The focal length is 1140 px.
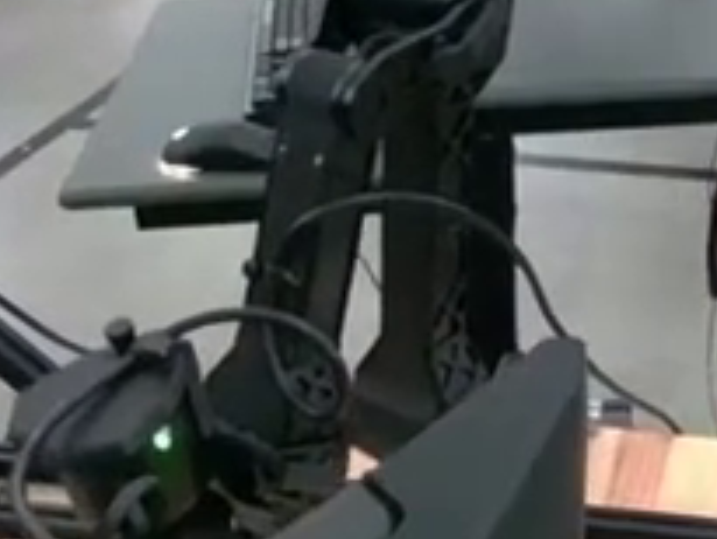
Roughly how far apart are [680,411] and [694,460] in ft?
4.50

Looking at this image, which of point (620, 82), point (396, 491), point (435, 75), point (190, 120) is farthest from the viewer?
point (190, 120)

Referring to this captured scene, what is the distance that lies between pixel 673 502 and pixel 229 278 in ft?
6.43

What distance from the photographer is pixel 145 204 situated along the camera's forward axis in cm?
116.9

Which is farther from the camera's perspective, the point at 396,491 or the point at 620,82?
the point at 620,82

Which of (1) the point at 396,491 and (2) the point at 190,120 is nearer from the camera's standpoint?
(1) the point at 396,491

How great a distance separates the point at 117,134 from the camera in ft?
4.14

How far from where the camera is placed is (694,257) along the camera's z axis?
260.7cm

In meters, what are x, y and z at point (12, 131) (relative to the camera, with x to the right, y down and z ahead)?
(-0.927, -0.394, 3.476)

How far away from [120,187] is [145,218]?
0.134 feet

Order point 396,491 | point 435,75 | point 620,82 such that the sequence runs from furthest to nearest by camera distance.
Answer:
point 620,82 > point 435,75 > point 396,491

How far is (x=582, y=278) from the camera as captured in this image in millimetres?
2588

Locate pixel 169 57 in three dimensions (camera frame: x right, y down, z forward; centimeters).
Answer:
(-21.4, -25.5, 143.6)

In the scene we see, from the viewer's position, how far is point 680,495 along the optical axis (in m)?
0.80

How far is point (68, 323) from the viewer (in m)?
2.62

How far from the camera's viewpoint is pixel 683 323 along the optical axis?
94.20 inches

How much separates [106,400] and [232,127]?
0.70 m

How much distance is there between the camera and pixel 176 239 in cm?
289.2

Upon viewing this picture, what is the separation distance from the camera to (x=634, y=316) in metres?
2.44

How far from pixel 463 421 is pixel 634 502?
76.0 centimetres

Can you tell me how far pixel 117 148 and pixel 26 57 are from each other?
2.88m

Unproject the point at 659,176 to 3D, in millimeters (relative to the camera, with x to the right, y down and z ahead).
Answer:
(806, -247, 2966)
